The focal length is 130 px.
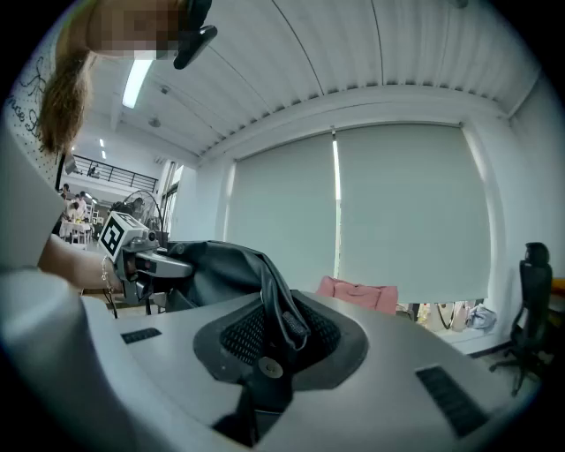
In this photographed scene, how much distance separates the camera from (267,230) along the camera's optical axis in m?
1.609

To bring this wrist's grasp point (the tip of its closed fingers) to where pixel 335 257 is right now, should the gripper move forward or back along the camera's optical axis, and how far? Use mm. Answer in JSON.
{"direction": "forward", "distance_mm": 1111}

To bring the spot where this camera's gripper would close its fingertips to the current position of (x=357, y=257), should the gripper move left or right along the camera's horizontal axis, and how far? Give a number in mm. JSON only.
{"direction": "right", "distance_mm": 697}

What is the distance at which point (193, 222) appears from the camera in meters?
2.183

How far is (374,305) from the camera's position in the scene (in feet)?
2.501

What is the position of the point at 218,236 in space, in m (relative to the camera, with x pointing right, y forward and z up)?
(-0.963, 1.861, -0.182)

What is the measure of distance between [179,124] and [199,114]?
1.389 ft

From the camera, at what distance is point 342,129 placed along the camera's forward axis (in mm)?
1312

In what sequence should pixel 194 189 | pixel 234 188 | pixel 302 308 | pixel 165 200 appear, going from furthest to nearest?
pixel 165 200, pixel 194 189, pixel 234 188, pixel 302 308

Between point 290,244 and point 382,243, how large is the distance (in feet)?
3.031

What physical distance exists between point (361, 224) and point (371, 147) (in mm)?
841

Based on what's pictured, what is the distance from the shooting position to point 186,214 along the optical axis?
2385mm

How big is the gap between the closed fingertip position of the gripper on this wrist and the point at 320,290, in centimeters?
106.7

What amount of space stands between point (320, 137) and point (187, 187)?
2832 millimetres

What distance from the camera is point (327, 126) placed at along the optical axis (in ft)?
4.369

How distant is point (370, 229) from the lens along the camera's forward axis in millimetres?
1103

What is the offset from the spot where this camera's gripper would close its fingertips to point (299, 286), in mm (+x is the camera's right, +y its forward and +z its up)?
(180, 1230, -613)

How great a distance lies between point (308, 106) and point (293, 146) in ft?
1.766

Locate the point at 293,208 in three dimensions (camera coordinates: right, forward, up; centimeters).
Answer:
(11.4, 148.9, 17.1)

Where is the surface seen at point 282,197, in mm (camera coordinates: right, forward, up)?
(-6, 1570, 318)

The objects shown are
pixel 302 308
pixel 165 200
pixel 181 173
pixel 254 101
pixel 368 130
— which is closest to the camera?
pixel 302 308

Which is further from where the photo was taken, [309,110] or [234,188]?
[234,188]

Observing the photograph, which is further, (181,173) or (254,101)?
(181,173)

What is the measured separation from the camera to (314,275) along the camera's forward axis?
128.2cm

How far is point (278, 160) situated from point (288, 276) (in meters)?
1.464

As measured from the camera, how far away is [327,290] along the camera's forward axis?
100.6 cm

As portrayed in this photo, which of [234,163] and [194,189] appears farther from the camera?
[194,189]
